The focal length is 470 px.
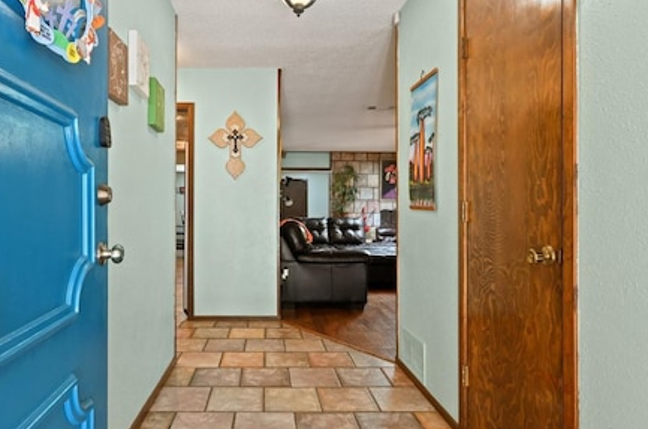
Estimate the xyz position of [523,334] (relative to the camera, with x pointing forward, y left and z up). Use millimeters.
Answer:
(1709, -675, -414)

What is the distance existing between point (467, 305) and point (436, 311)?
0.36m

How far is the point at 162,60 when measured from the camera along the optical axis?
8.56 ft

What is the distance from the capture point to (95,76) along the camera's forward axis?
1.01 m

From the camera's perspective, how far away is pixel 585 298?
4.56ft

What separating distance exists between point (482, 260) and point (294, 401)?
1246 mm

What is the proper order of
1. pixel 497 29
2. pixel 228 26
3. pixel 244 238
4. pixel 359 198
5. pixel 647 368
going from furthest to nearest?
1. pixel 359 198
2. pixel 244 238
3. pixel 228 26
4. pixel 497 29
5. pixel 647 368

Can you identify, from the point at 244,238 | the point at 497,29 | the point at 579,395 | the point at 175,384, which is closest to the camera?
the point at 579,395

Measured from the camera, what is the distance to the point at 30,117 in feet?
2.36

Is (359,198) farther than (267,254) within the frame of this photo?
Yes

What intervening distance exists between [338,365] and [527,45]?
7.22 feet

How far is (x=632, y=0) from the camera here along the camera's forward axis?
1215 millimetres

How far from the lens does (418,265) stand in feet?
8.89

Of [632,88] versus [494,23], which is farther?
[494,23]

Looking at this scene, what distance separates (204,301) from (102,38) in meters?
3.42

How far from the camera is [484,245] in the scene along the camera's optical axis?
1.98 metres

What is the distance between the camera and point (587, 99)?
1373mm

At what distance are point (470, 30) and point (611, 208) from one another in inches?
43.7

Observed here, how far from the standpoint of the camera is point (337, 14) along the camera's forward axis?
10.2 ft

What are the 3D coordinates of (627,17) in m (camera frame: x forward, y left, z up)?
(1.23, -0.72, 0.48)

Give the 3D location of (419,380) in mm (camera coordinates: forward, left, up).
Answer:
(2694, -520, -932)

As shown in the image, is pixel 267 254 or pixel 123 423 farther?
pixel 267 254

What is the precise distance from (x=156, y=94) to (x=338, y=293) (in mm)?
3107
